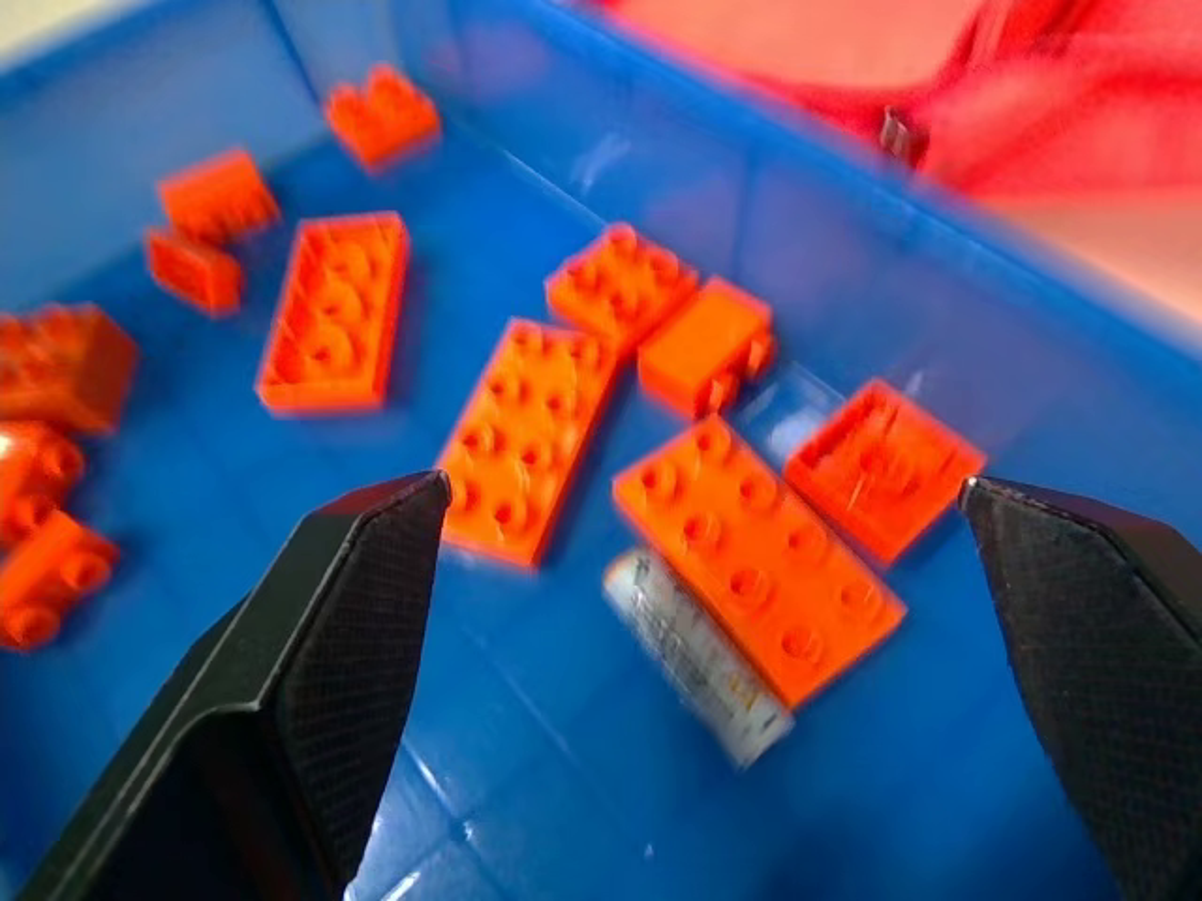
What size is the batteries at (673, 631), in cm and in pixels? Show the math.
Real size: about 4.9 cm
Endpoints: (614, 560), (769, 746)
Size in pixels = sqrt((769 - 614)^2 + (746 - 560)^2) = 242 px
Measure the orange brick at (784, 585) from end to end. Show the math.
Real size: about 6.1 cm
Endpoints: (665, 445), (852, 666)
Size in pixels = sqrt((852 - 665)^2 + (666 - 445)^2) = 289 px
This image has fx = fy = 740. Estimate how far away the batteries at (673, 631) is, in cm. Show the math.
Depth = focal length * real size / size in pixels = 740 * 4.9 / 242 = 15.0 cm
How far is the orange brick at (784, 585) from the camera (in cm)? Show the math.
Depth = focal length * real size / size in pixels = 740 * 6.1 / 289 = 15.6 cm
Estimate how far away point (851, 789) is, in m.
0.139
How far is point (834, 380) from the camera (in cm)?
18.8
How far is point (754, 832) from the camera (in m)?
0.138
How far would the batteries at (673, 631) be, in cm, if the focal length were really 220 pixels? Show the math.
Depth = focal length * real size / size in pixels = 220 * 4.9 / 242 = 4.5 cm
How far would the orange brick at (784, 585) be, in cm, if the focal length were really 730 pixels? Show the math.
Depth = focal length * real size / size in pixels = 730 * 6.1 / 289 = 15.4 cm
